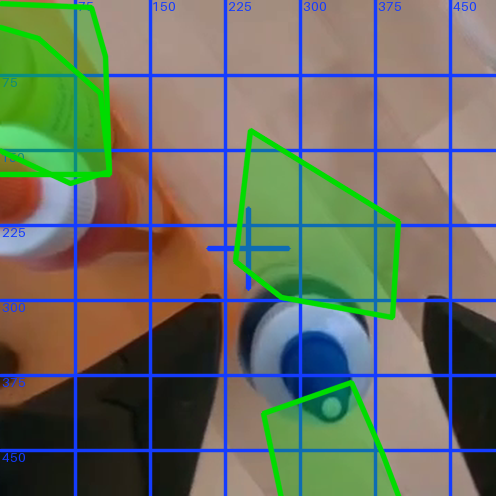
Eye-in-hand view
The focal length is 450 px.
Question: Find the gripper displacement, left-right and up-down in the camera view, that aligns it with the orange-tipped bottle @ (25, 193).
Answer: left 6.1 centimetres, then up 3.6 centimetres

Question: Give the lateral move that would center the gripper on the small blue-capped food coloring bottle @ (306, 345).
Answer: left 0.7 centimetres

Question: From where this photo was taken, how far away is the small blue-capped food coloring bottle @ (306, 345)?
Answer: about 8.9 centimetres

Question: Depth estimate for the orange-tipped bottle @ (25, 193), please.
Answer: about 8.5 centimetres

